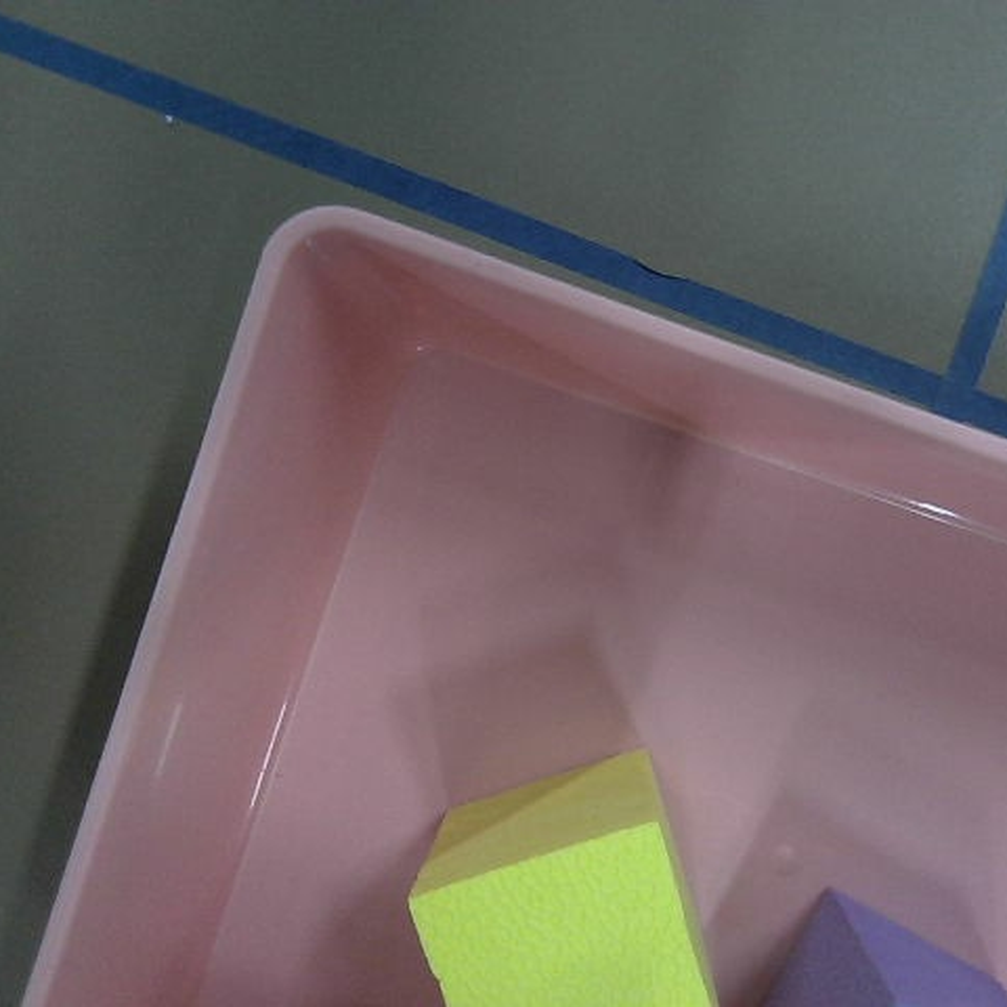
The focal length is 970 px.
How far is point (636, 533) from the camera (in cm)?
28.8
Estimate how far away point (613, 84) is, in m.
0.285
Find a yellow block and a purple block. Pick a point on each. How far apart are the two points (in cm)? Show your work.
Yellow block: pixel (559, 905), depth ≈ 22.8 cm
Purple block: pixel (892, 972), depth ≈ 24.9 cm
Offset across the image ≈ 8.8 cm
Depth offset = 24.9 - 22.8 = 2.1 cm
Distance = sqrt(offset across the image^2 + depth offset^2) = sqrt(8.8^2 + 2.1^2) = 9.0 cm
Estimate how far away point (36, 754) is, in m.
0.289
